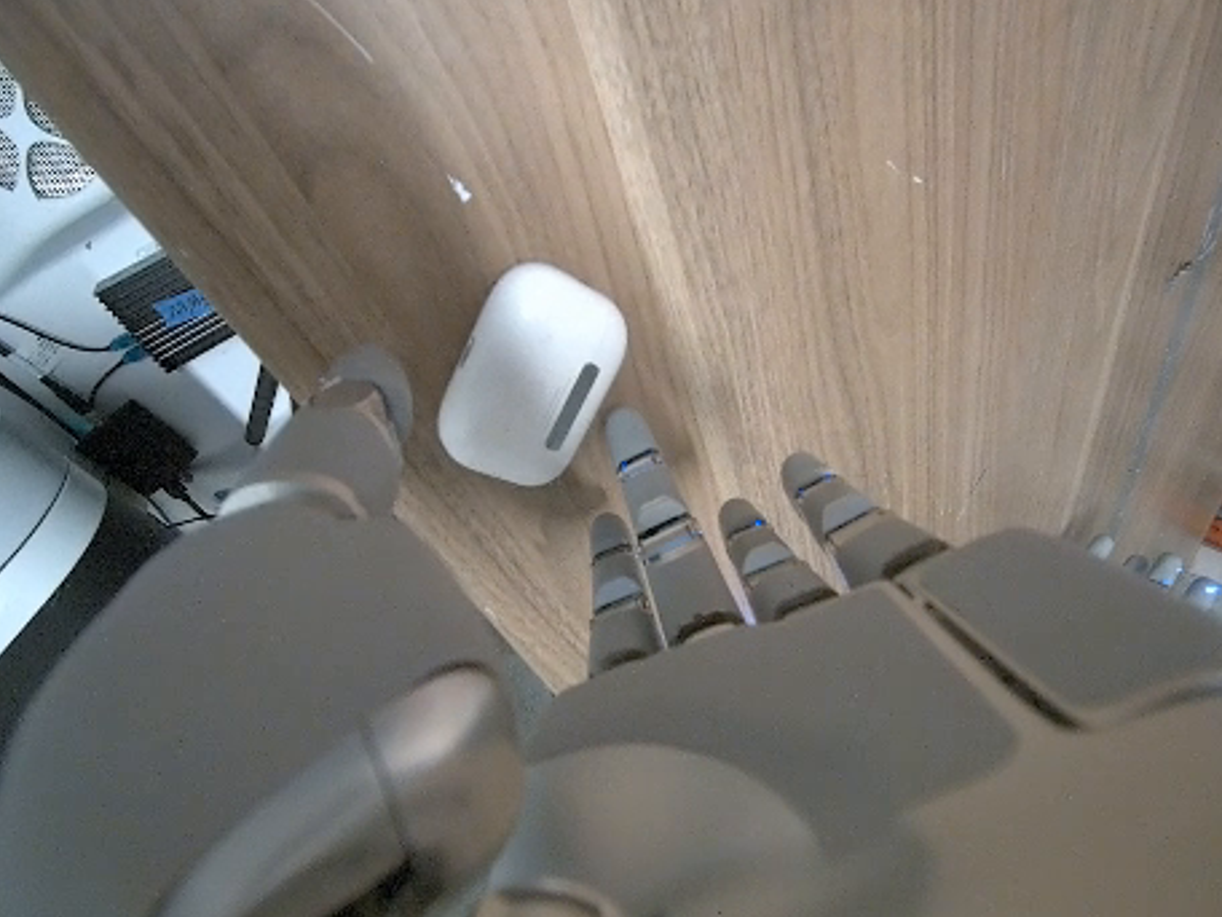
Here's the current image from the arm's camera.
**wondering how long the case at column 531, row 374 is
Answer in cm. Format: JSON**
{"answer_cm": 5.7}

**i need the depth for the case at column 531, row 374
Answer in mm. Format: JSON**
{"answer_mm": 167}

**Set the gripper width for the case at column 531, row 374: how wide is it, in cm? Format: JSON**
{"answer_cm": 4.0}

